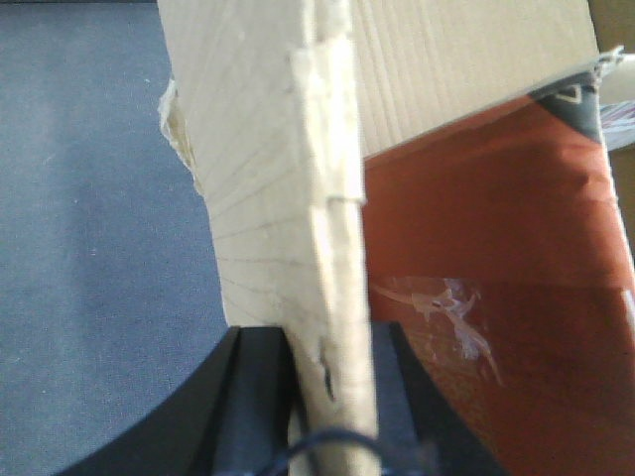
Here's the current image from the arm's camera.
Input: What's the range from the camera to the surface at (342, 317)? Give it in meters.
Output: approximately 0.076 meters
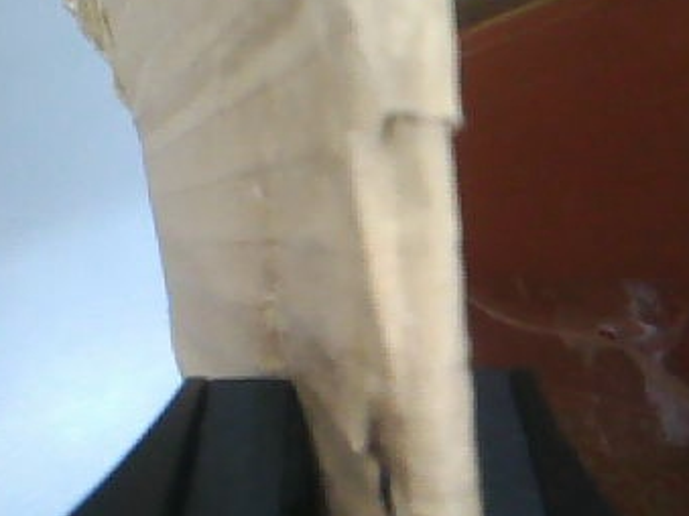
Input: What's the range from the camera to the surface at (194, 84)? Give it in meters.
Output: approximately 0.149 meters
